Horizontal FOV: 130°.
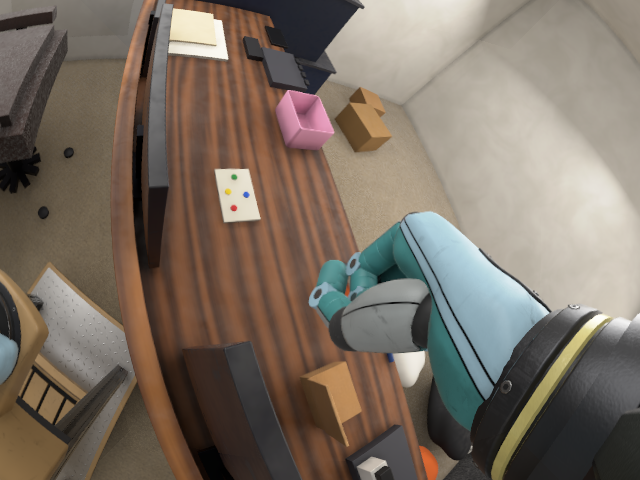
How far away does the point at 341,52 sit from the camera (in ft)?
6.989

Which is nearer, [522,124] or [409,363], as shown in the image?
[409,363]

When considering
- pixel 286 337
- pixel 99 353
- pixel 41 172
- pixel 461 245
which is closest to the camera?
pixel 461 245

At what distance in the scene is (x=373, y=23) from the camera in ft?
6.093

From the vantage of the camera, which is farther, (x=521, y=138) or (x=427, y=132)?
(x=427, y=132)

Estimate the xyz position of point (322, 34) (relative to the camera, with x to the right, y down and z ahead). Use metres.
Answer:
(0.014, -1.138, 1.274)

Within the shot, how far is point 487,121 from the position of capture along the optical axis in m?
2.337

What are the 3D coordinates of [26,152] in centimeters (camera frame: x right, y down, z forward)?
(-90.7, -27.0, 49.8)

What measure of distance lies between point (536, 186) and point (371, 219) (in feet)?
5.501

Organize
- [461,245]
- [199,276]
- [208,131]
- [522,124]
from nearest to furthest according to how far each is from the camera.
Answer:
[461,245] → [199,276] → [208,131] → [522,124]

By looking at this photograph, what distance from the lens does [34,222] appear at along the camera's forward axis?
2.691 feet

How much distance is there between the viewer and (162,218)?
0.308 meters

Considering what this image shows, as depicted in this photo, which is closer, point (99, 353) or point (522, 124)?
point (99, 353)

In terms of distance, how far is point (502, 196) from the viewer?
2.350 m

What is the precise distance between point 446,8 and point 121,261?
2.894 m

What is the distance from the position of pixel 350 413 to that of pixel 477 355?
23.26 inches

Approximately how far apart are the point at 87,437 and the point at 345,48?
302.4 centimetres

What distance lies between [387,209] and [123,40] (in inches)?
91.40

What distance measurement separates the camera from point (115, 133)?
40.1 cm

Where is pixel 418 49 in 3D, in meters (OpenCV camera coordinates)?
(0.981, -1.897, 2.244)

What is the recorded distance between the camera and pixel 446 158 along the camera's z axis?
2.803 m

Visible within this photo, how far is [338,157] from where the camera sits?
2070mm

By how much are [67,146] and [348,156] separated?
193.3 cm
